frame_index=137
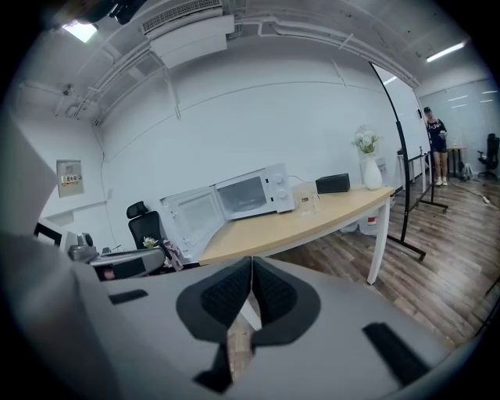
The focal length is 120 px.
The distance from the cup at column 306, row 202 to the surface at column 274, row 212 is 0.8 feet.
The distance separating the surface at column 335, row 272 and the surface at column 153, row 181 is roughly 7.7 feet.
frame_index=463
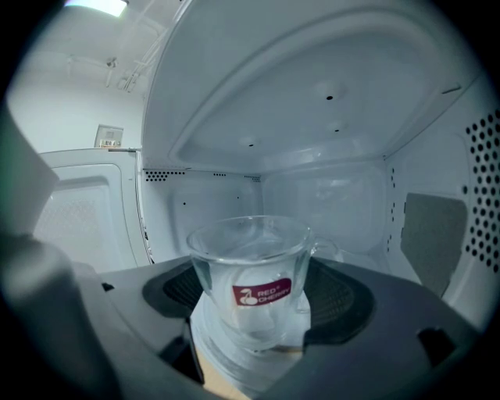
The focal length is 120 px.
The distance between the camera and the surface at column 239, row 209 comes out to 1.0 feet.
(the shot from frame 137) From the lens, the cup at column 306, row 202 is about 1.6 feet away.
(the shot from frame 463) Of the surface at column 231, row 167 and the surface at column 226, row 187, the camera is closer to the surface at column 231, row 167.
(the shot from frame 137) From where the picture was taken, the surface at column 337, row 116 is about 4.2 feet away.
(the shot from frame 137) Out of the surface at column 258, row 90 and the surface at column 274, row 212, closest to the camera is the surface at column 274, row 212.
